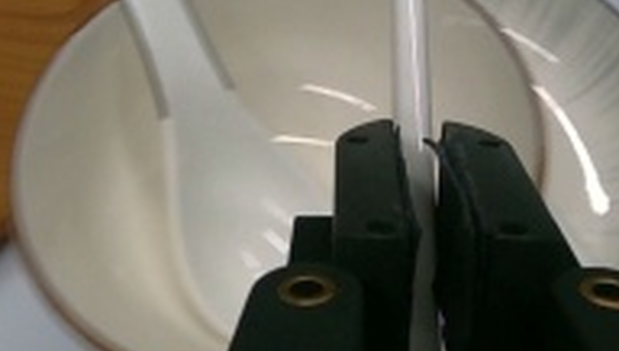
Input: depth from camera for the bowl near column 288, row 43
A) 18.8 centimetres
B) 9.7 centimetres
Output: A) 18.8 centimetres
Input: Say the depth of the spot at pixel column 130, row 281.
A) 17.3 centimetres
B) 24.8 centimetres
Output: A) 17.3 centimetres
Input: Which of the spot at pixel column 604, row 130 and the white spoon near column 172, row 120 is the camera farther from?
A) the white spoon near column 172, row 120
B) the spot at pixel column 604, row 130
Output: B) the spot at pixel column 604, row 130
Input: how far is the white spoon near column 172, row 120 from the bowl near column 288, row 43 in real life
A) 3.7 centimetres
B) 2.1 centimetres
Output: A) 3.7 centimetres
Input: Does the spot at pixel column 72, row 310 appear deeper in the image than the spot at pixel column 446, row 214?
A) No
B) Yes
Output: B) Yes
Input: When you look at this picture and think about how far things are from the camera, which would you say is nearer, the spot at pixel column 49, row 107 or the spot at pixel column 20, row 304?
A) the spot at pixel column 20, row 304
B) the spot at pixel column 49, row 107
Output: B) the spot at pixel column 49, row 107
